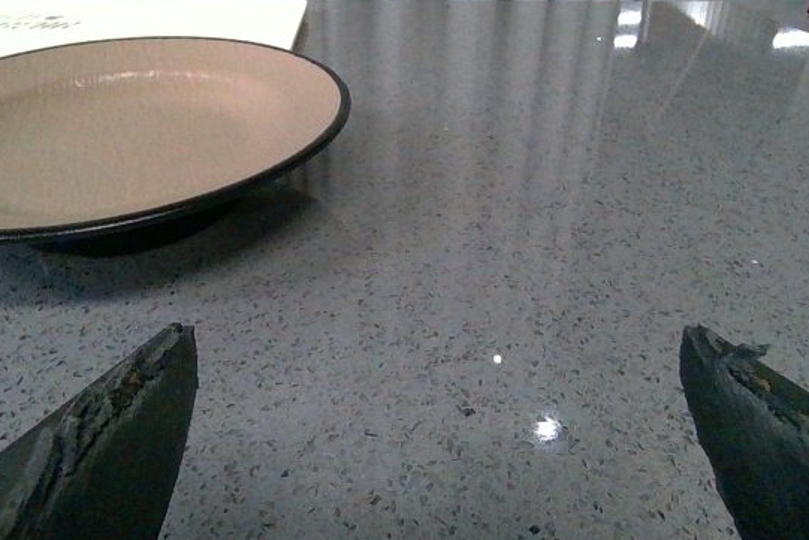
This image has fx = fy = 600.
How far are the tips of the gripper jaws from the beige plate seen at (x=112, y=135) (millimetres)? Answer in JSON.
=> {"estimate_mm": 277}
